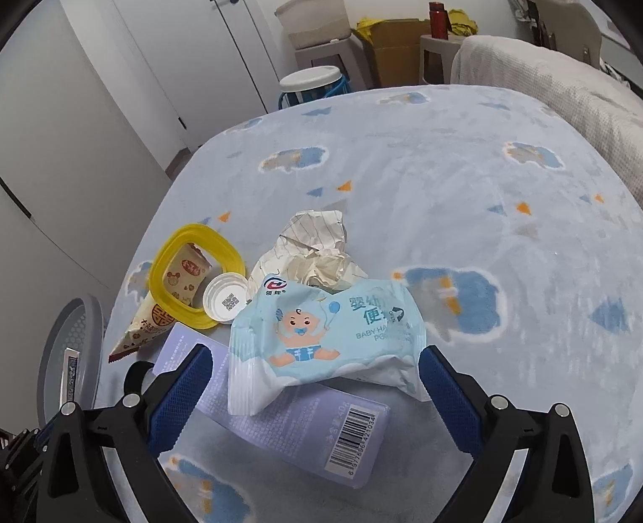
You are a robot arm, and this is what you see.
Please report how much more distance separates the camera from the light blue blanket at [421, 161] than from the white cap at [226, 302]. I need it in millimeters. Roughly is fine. approx. 46 mm
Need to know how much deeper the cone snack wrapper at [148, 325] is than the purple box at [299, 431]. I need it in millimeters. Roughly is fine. approx. 65 mm
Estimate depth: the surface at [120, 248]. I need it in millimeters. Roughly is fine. approx. 638 mm
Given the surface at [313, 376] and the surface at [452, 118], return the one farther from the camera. the surface at [452, 118]
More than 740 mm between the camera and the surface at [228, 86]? yep
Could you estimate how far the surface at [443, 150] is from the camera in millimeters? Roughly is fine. approx. 242 mm
